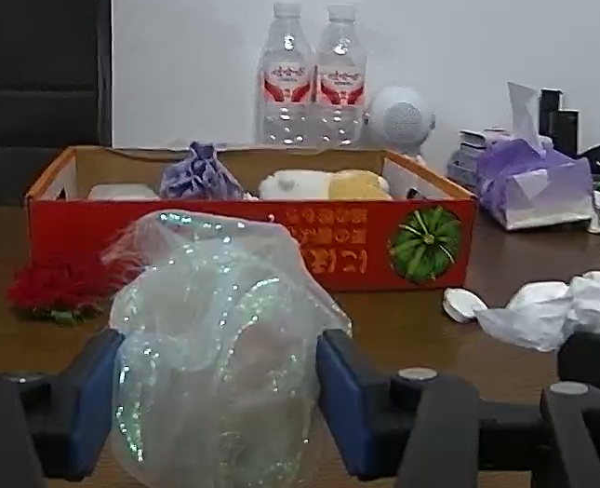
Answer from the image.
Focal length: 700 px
Measured from the camera, point (155, 471) is 13.5 cm away.
The distance between the camera and point (186, 405) comes out to 13.2 cm.
As far as I can tell, point (23, 159) is 69.5 cm from the camera.
